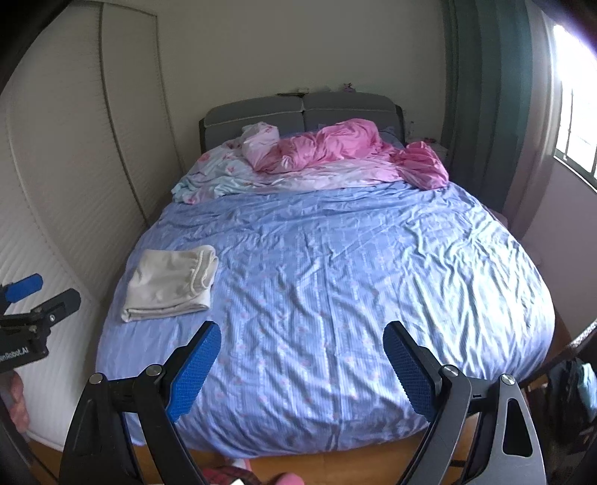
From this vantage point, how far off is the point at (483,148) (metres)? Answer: 1.378 m from the camera.
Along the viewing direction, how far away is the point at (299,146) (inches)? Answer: Maybe 39.9 in.
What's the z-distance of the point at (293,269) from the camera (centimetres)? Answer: Roughly 67.1 cm.
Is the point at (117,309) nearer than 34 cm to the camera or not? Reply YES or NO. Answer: NO
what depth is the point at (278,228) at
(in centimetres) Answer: Roughly 81.5 cm from the viewpoint.
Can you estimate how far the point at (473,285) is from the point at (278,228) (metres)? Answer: About 0.697 m apart.
